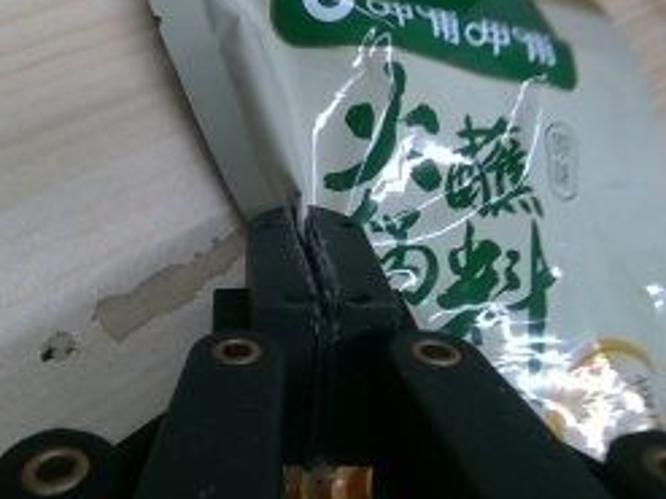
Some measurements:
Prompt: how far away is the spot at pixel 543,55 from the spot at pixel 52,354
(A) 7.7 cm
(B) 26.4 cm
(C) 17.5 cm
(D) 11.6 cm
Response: D

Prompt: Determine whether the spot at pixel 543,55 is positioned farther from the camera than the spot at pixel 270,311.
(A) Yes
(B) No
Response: A

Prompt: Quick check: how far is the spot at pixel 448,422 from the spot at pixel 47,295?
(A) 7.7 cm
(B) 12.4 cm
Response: A

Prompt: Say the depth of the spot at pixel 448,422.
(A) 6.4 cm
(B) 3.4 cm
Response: A

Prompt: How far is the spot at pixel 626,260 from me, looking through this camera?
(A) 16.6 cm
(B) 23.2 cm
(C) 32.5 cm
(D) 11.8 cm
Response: D

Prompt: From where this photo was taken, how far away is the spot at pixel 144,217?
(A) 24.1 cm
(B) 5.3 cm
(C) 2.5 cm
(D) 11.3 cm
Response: D

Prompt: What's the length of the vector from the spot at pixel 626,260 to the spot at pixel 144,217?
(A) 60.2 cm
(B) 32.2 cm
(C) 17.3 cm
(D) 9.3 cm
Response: D

